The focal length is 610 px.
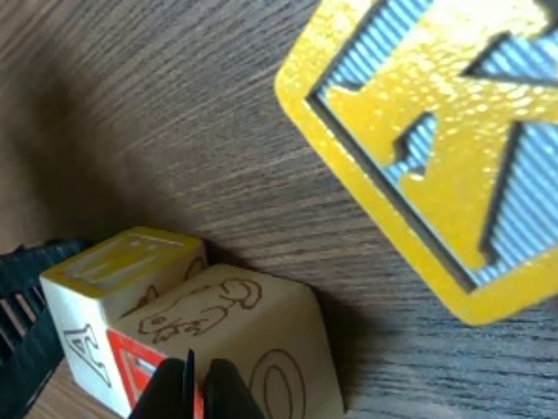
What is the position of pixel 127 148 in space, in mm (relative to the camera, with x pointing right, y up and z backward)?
(-37, 15, -146)

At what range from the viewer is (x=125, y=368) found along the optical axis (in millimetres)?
118

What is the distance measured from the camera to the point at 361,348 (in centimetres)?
11.5

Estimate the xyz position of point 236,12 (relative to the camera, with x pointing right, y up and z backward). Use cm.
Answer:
(-0.7, 3.4, -10.3)

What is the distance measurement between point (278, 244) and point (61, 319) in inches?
2.22

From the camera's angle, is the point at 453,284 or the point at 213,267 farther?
the point at 213,267

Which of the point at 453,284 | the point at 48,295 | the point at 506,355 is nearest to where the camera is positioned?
the point at 453,284

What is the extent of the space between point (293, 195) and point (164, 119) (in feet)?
0.121

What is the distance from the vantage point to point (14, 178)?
212 mm

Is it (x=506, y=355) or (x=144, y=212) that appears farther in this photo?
(x=144, y=212)

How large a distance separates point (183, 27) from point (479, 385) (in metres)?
0.079

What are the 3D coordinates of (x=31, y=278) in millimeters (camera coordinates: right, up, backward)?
(-66, -18, -157)

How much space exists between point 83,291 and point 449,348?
7.1 centimetres

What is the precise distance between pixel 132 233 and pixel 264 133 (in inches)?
2.28

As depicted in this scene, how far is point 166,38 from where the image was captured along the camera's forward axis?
0.390 feet

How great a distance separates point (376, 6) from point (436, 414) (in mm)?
79

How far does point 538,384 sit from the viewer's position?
0.092 meters

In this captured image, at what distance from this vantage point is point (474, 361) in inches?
3.85

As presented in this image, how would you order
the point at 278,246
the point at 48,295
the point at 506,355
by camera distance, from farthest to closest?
the point at 48,295 > the point at 278,246 > the point at 506,355

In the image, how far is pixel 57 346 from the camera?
0.155m

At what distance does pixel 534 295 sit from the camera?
51mm

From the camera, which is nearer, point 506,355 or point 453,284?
point 453,284

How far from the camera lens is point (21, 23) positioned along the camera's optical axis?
0.531ft
